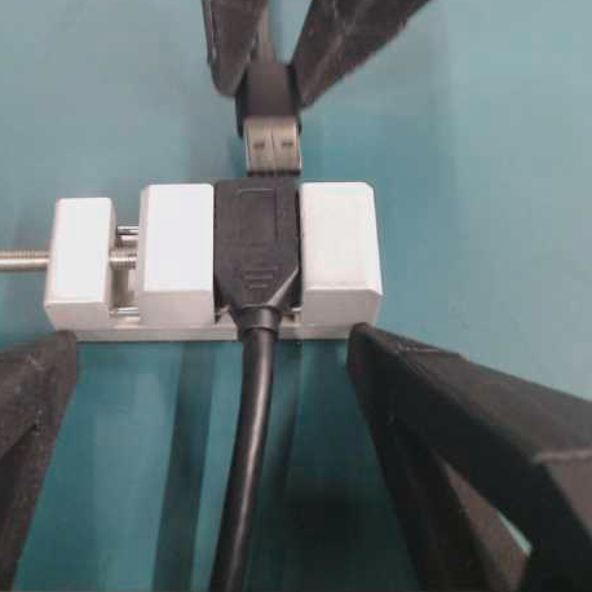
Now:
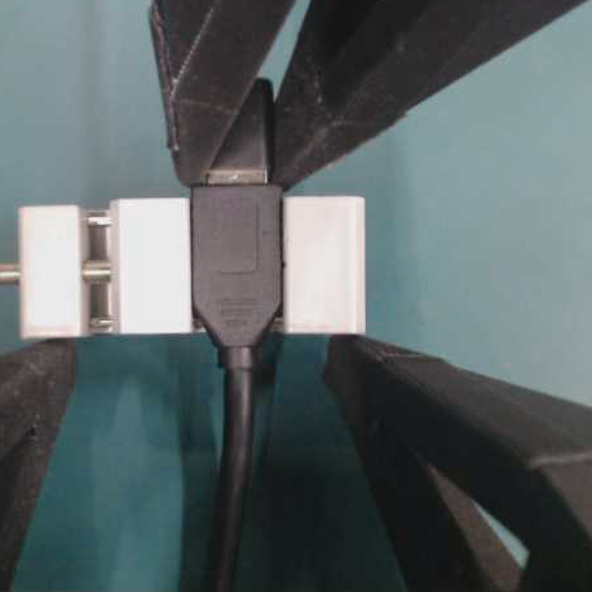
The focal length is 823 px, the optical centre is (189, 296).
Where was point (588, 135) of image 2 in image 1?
out of view
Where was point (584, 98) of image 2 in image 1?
out of view
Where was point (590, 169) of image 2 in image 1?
out of view
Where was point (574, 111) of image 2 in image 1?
out of view
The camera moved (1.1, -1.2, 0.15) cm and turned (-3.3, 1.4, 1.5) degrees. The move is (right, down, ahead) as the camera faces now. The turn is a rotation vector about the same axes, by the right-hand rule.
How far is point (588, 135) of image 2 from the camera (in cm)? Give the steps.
In image 1: out of view, so can't triangulate
Depth by eye ≈ 20.9 cm
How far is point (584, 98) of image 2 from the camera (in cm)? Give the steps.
In image 1: out of view, so can't triangulate
Depth by eye ≈ 21.3 cm
